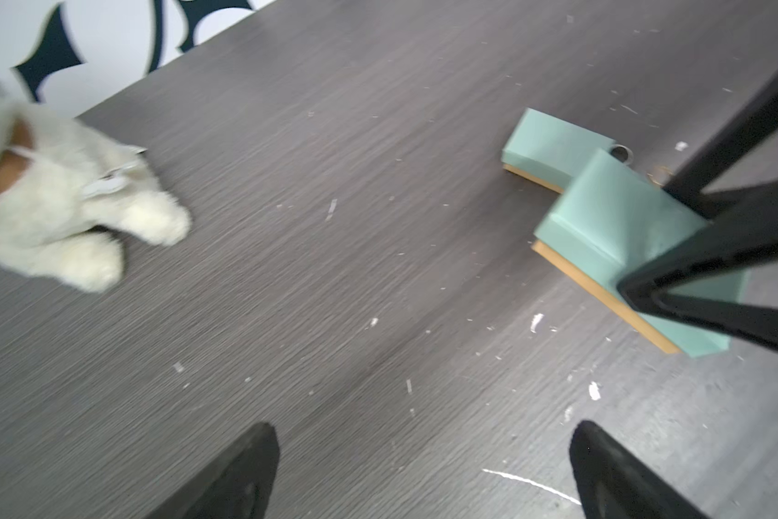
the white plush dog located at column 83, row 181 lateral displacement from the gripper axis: Left: 27.6 cm.
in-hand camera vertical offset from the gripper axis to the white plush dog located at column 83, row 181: Up: 3.1 cm.
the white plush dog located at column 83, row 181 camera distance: 25.4 cm.
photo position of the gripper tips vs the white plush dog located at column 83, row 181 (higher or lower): Lower.
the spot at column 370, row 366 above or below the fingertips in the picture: Above.
